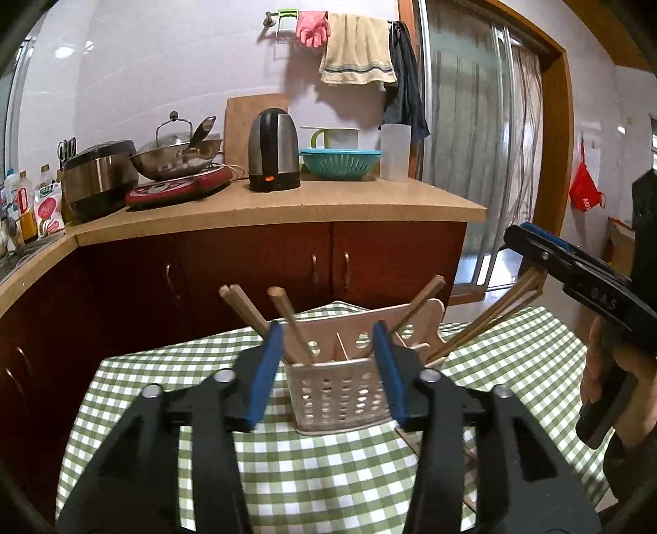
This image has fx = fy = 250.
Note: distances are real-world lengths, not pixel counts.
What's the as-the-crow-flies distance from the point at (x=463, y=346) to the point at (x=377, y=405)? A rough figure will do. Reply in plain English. ~233 millimetres
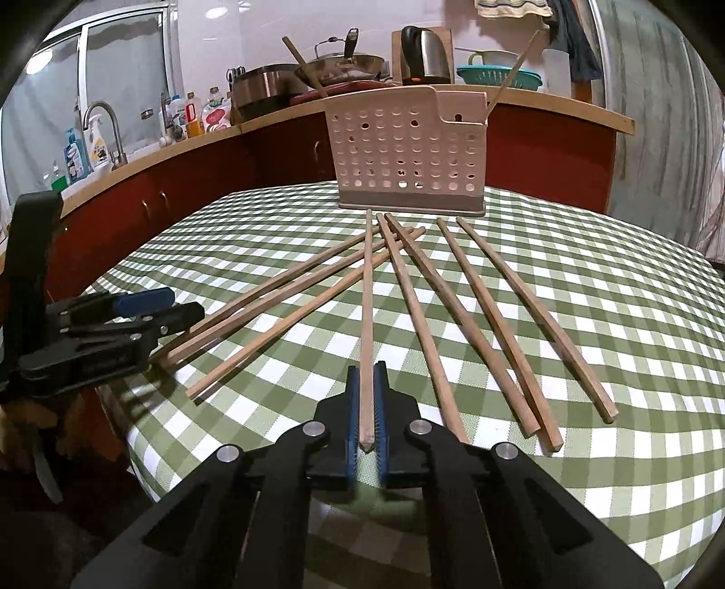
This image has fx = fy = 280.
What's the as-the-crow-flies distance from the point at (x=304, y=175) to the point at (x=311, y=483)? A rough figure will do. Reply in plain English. ~854 millimetres
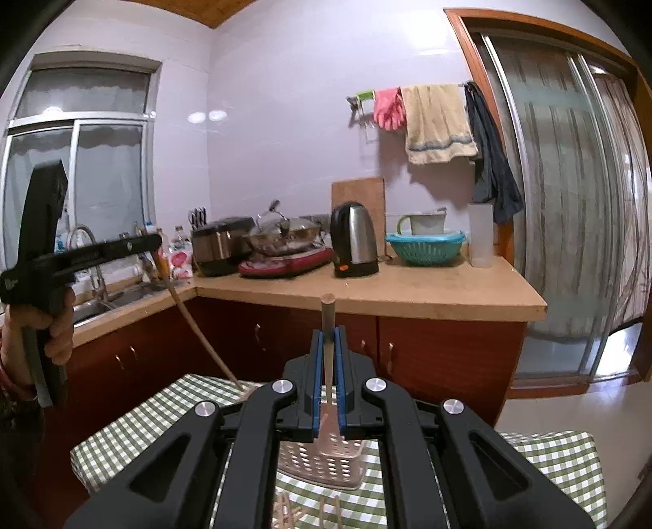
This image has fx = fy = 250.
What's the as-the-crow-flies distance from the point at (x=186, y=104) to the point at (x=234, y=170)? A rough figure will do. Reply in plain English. ~689 millimetres
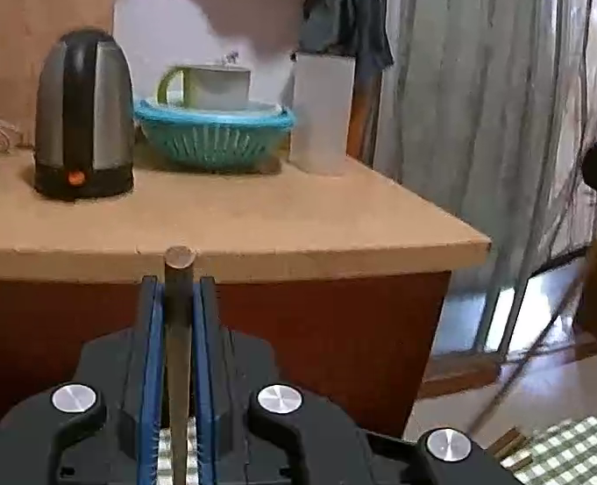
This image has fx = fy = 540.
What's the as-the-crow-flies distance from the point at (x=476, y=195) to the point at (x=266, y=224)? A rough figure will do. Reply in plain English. ~1222 millimetres
